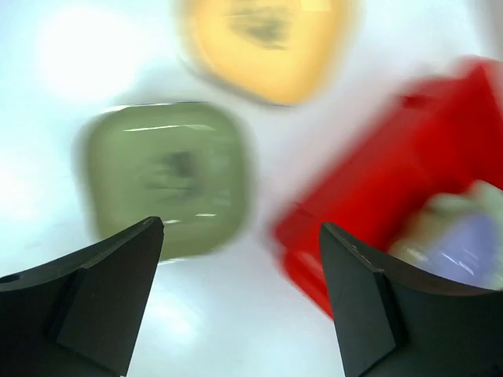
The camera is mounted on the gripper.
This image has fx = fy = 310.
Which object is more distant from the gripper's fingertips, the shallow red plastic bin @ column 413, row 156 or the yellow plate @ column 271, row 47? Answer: The shallow red plastic bin
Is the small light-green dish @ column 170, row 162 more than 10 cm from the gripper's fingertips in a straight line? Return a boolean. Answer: True
